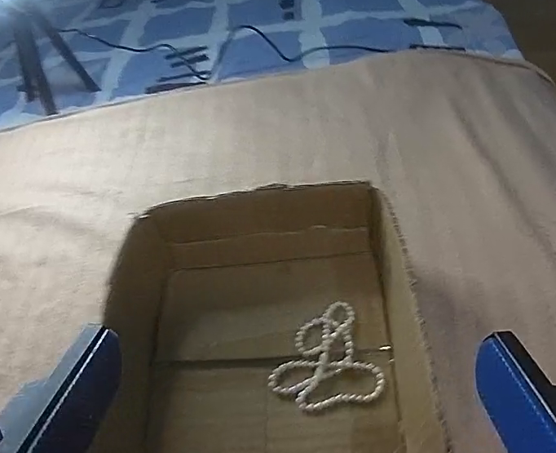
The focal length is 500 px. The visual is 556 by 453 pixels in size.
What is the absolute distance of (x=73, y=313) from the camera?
0.37m

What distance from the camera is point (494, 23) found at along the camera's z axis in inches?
23.31

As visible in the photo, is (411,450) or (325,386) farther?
(325,386)

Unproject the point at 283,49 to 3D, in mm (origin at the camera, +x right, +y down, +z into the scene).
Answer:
(6, -228, 621)

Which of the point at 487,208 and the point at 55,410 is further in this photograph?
the point at 487,208

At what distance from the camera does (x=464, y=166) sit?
0.41 meters

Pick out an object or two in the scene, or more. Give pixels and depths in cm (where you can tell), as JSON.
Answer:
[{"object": "white bead necklace", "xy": [328, 362]}, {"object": "blue checked bed", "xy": [290, 0], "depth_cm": 75.0}, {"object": "open cardboard box", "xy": [398, 270], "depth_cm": 28.2}]

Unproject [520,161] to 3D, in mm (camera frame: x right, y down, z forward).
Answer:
(211, -54, 399)

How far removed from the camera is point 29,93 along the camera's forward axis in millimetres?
662

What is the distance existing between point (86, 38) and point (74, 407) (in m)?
0.83

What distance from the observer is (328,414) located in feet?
0.92

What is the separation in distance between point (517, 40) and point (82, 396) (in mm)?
1393

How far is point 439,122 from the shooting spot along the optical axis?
448mm

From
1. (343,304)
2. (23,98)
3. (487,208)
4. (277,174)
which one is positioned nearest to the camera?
(343,304)

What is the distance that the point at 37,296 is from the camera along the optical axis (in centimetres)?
38.5

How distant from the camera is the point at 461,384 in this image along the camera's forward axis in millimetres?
281

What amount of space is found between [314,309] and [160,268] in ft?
0.38

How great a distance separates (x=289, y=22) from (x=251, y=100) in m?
0.24
